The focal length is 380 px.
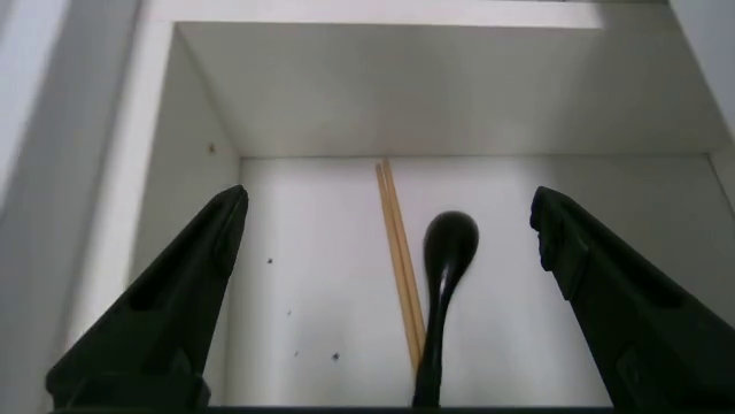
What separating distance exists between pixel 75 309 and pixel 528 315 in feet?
0.817

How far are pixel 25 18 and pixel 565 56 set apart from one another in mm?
228

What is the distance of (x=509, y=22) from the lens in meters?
0.175

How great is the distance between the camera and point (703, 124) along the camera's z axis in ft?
0.839

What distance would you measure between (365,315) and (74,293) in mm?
169

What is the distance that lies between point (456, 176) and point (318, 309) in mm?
142

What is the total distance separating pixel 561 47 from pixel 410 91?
81 millimetres

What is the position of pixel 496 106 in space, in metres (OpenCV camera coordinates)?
(0.083, -0.064, 0.234)

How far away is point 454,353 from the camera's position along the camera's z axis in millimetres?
246

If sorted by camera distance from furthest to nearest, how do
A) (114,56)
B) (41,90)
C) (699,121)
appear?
(699,121)
(114,56)
(41,90)

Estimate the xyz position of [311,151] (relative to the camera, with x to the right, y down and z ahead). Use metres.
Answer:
(-0.040, -0.043, 0.281)

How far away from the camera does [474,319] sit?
253 mm

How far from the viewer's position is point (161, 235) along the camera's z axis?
163mm

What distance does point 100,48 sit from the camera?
0.142 meters

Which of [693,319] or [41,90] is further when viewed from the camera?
[41,90]

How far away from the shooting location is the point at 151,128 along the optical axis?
16.0cm

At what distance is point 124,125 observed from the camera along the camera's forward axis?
154 mm

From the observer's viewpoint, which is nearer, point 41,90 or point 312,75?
point 41,90

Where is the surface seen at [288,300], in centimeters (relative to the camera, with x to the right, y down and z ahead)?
(-5.4, 6.5, 26.3)

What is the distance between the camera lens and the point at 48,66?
0.391ft

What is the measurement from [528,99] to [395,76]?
86mm

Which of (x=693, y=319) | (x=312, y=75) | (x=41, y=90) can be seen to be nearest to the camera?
(x=693, y=319)
